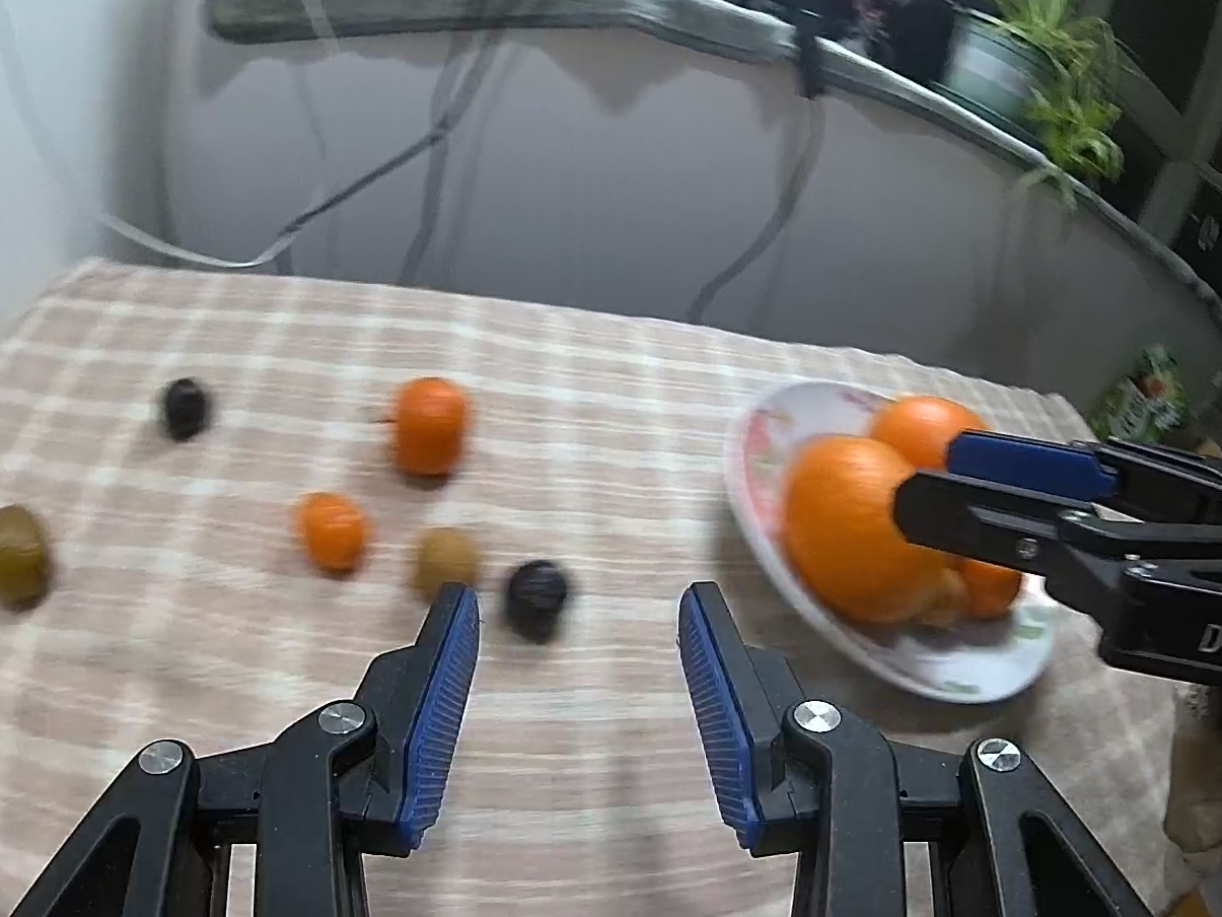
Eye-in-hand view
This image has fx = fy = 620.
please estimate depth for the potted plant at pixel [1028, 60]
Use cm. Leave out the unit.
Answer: 41.4
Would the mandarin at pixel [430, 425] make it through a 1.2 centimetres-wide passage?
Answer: No
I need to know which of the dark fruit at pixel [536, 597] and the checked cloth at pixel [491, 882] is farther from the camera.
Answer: dark fruit
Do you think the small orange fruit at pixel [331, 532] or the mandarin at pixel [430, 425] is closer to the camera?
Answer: small orange fruit
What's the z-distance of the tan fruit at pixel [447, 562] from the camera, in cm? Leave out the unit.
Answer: 19.3
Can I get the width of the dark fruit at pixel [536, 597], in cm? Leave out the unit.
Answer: 2.1
